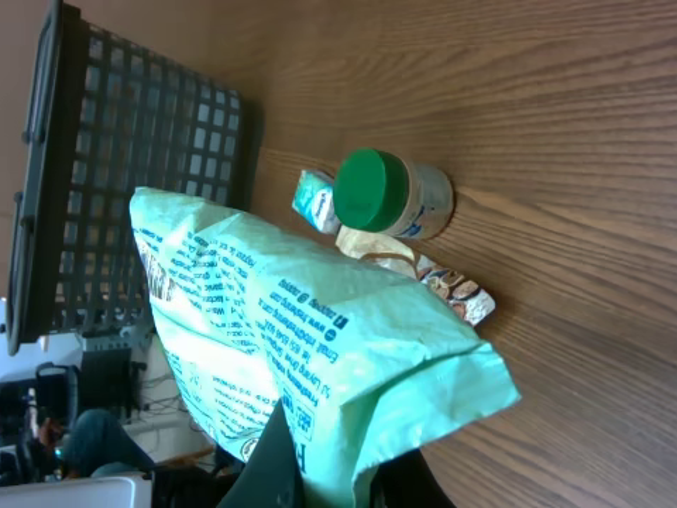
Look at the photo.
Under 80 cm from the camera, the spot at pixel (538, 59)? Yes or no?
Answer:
yes
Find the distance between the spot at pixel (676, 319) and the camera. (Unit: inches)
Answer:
10.1 in
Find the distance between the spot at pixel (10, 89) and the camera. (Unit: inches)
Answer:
29.9 in
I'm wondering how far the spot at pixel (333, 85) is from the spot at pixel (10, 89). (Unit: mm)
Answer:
571 mm
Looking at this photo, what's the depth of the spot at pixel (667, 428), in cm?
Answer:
25.5 cm
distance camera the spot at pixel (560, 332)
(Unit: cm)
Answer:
31.0 cm
